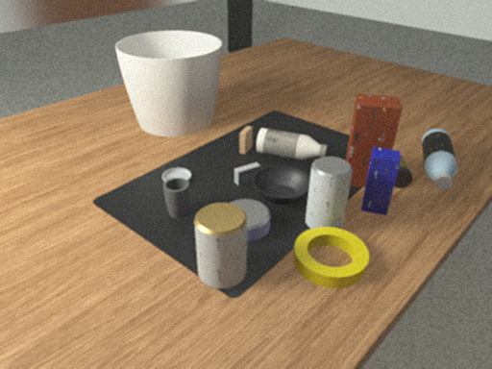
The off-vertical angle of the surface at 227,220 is 90 degrees.
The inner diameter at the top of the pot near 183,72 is 24.5 cm.
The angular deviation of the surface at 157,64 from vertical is 3 degrees.
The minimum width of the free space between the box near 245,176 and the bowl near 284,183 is 2.0 cm.
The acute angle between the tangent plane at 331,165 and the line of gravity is 90 degrees.
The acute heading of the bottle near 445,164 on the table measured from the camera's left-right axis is 74 degrees.
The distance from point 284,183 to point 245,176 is 8.1 cm.
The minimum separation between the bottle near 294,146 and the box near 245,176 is 7.5 cm.
